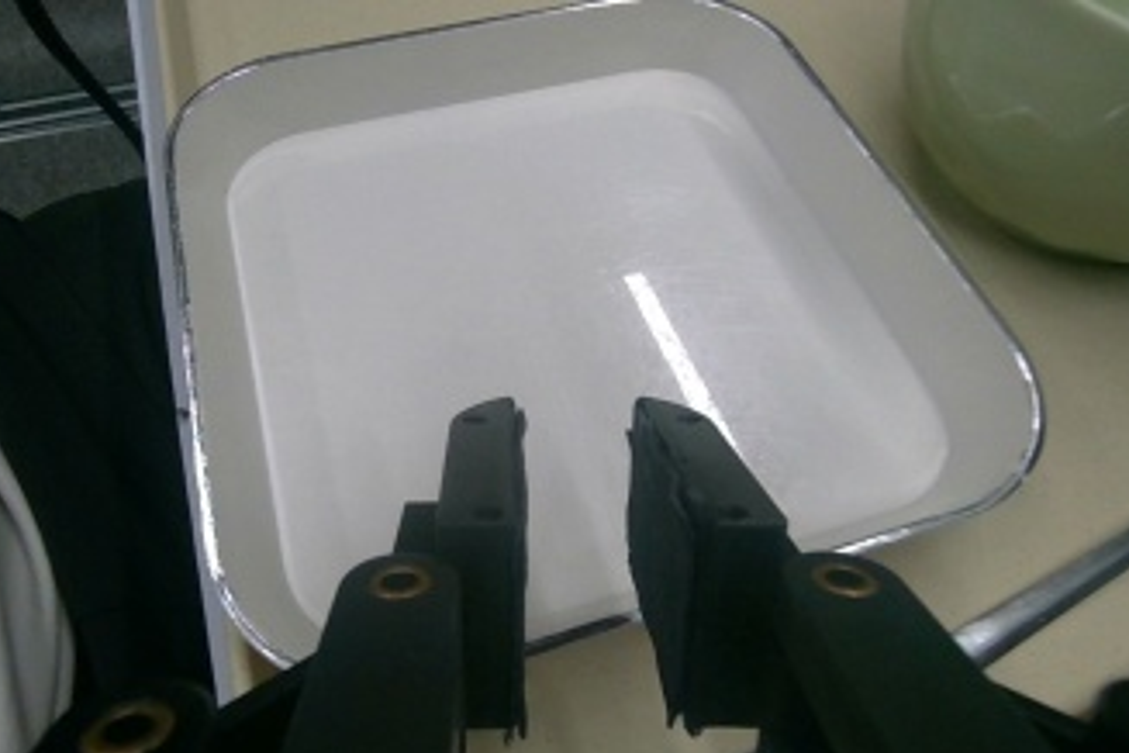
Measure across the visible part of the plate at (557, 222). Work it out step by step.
Physical span ≈ 15.9 cm
Edge pixels: (192, 386), (946, 253)
Span in pixels = sqrt((946 - 192)^2 + (386 - 253)^2) = 766 px
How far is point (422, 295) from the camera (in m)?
0.170
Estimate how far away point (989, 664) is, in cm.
13.2
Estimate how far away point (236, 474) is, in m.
0.142
